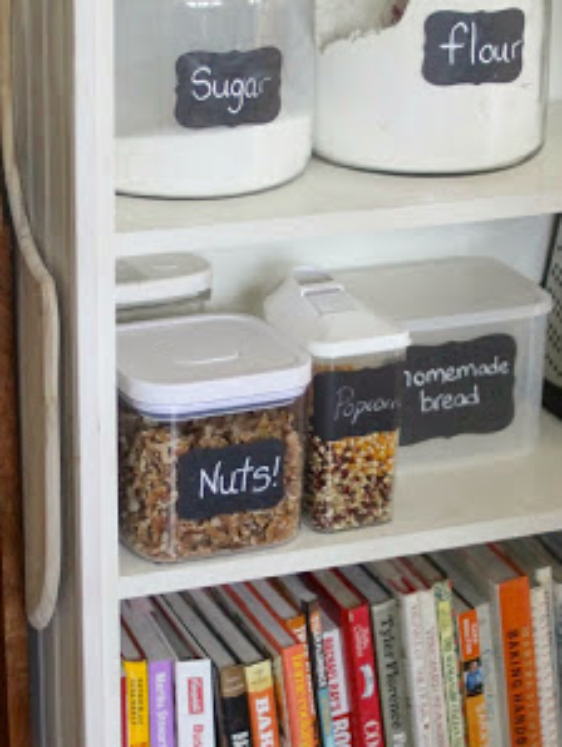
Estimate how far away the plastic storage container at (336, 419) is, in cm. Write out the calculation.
Edge pixels: (323, 271), (374, 526)
Actual size: about 20.9 cm
Size in the image = sqrt((374 - 323)^2 + (526 - 271)^2) = 260 px
Focal length: about 2180 px
Depth = focal length * actual size / size in the image = 2180 * 20.9 / 260 = 175.2 cm
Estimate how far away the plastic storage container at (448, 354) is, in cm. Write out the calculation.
Edge pixels: (350, 293), (547, 295)
Actual size: about 17.2 cm
Size in the image = sqrt((547 - 350)^2 + (295 - 293)^2) = 197 px
Depth = focal length * actual size / size in the image = 2180 * 17.2 / 197 = 190.3 cm
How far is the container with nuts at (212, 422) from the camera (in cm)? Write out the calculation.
Edge pixels: (212, 312), (212, 558)
Actual size: about 18.9 cm
Size in the image = 558 - 312 = 246 px
Depth = focal length * actual size / size in the image = 2180 * 18.9 / 246 = 167.5 cm
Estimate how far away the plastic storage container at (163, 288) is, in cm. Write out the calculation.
Edge pixels: (114, 290), (212, 283)
Actual size: about 8.2 cm
Size in the image = sqrt((212 - 114)^2 + (290 - 283)^2) = 98 px
Depth = focal length * actual size / size in the image = 2180 * 8.2 / 98 = 182.4 cm
